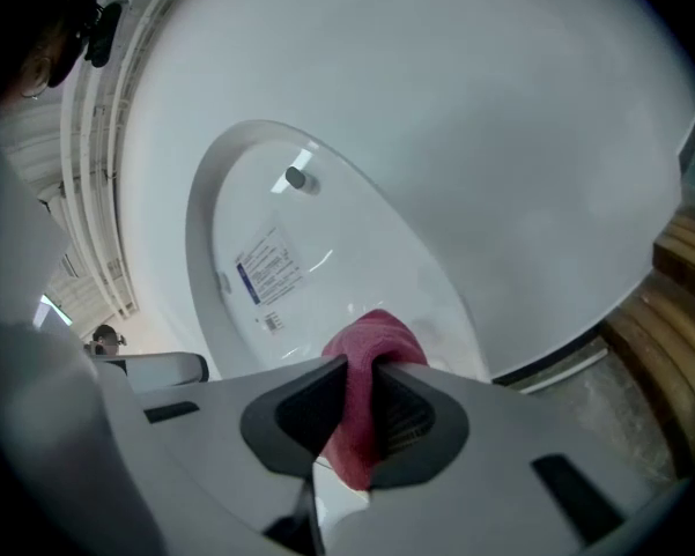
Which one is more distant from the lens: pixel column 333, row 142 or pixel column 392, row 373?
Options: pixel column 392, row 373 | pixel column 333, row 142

pixel column 333, row 142

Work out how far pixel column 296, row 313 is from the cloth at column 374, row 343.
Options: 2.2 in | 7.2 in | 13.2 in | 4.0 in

7.2 in

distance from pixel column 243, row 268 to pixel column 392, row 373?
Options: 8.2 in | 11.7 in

11.7 in

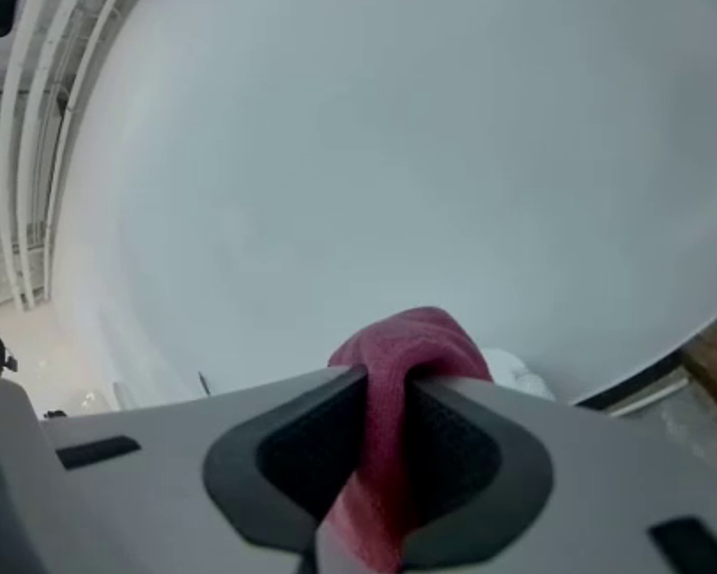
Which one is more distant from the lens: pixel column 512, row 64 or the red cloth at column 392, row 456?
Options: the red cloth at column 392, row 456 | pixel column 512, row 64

pixel column 512, row 64

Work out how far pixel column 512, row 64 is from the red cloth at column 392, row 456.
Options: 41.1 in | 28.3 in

28.3 in

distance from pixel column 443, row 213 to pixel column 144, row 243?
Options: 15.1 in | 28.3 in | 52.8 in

52.8 in

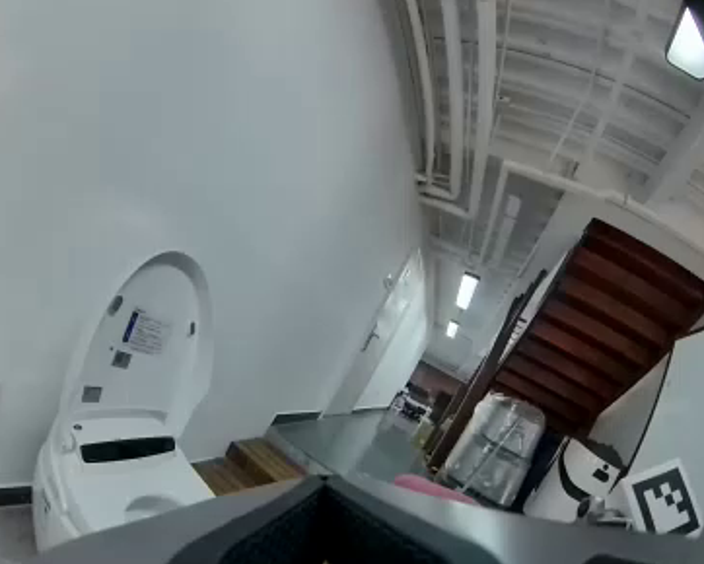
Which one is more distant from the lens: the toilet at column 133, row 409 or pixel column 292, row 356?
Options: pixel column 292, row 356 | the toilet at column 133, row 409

pixel column 292, row 356

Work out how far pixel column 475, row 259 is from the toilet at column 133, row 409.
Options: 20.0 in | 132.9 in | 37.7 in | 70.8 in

132.9 in

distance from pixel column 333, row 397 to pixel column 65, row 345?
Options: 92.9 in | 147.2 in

92.9 in

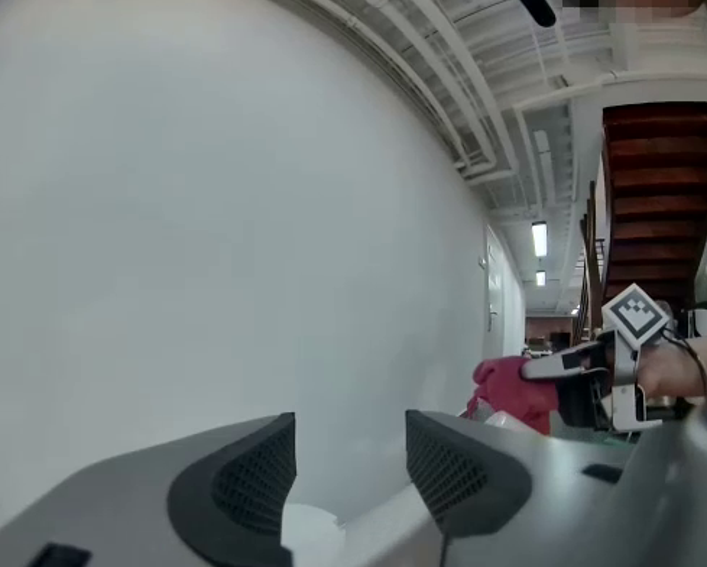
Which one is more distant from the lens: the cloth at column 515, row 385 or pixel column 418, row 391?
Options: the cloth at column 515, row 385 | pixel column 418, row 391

pixel column 418, row 391

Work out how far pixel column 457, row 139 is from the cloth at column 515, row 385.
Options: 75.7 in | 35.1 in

75.7 in

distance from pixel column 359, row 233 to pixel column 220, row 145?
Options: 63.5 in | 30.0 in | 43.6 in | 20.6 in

20.6 in

